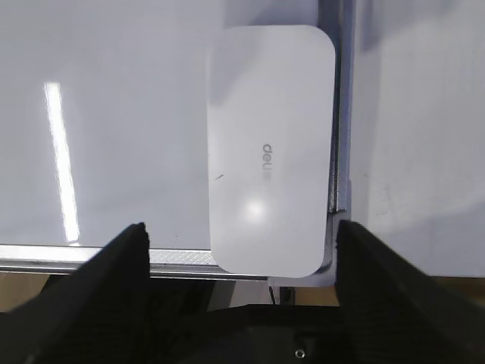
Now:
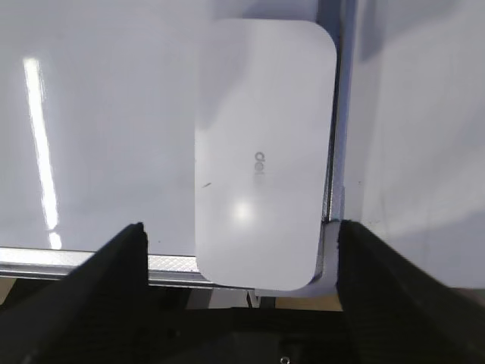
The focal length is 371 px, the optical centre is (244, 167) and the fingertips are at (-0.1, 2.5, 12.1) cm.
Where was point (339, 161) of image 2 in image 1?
[343, 155]
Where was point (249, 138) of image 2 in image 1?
[257, 131]
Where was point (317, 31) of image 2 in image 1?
[317, 34]
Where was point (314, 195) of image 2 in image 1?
[319, 183]
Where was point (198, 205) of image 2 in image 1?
[212, 199]
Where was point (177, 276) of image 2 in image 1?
[195, 269]
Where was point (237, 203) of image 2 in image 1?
[247, 196]
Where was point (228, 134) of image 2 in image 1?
[237, 129]
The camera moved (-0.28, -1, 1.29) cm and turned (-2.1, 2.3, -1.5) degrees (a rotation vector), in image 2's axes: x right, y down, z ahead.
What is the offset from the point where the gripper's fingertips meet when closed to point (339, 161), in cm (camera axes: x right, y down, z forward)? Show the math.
Match in image 1: (343, 155)
Lens distortion: small
Corrected for the turn = (343, 155) rotated by (2.1, -2.3, 1.5) degrees = (328, 144)
Disparity in y = 144 - 161 = -17 px
Pixels from centre = 144 - 167 = -23 px
Depth = (focal length * move down - pixels from centre * move ahead) / disparity = (371 * (-1) - (-23) * 1.29) / (-17) = (-371 - (-29.67)) / (-17) = -341.33 / (-17) = 20.1 cm
Right of the camera = (x - centre x) * depth / focal length = (339 - 244) * 20.1 / 371 = 5.1 cm
Down from the camera = (y - centre y) * depth / focal length = (161 - 167) * 20.1 / 371 = -0.3 cm
Offset = (right, down, depth) - fingertips = (5.1, -0.3, 20.1) - (-0.1, 2.5, 12.1) = (5.2, -2.8, 8.0) cm
Between the fingers? no
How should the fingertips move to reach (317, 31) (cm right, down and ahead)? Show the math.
Match in image 1: (317, 34)
Lens distortion: small
Corrected for the turn = (317, 34) rotated by (2.1, -2.3, 1.5) degrees = (306, 21)
Disparity in x = 306 - 317 = -11 px
Pixels from centre = 306 - 244 = 62 px
Depth = (focal length * move right - pixels from centre * move ahead) / disparity = (371 * (-0.28) - 62 * 1.29) / (-11) = (-103.88 - 79.98) / (-11) = -183.86 / (-11) = 16.7 cm
Right of the camera = (x - centre x) * depth / focal length = (317 - 244) * 16.7 / 371 = 3.3 cm
Down from the camera = (y - centre y) * depth / focal length = (31 - 167) * 16.7 / 371 = -6.1 cm
Offset = (right, down, depth) - fingertips = (3.3, -6.1, 16.7) - (-0.1, 2.5, 12.1) = (3.4, -8.6, 4.6) cm
Between the fingers? no
